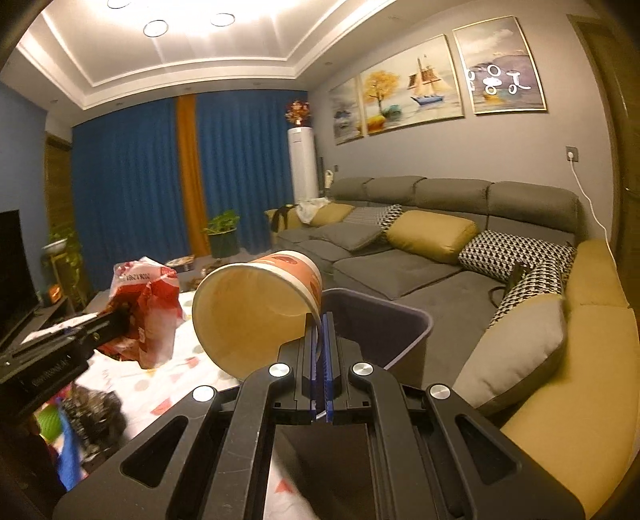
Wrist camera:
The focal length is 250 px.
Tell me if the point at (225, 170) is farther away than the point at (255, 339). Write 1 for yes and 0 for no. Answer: 1
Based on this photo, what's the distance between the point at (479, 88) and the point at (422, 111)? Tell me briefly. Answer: About 605 millimetres, straight-line.
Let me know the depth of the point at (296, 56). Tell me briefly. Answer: Estimated at 2332 millimetres.
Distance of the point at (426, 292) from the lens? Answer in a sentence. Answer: I'd estimate 1060 millimetres.
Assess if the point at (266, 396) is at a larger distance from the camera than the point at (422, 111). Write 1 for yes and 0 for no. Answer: 0
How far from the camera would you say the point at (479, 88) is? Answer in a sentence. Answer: The point at (479, 88) sits about 1160 millimetres away.
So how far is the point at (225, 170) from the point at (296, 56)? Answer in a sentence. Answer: They're about 1823 millimetres apart.
